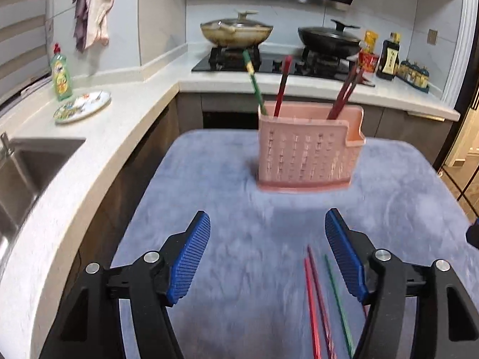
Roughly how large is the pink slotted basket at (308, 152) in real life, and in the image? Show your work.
Actual span ≈ 15.9 cm
Edges: (311, 191), (312, 103)
Span in the image = √((312 - 311)² + (191 - 103)²) = 88 px
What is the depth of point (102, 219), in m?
0.307
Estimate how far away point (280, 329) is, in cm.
20.1
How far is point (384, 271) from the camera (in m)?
0.064
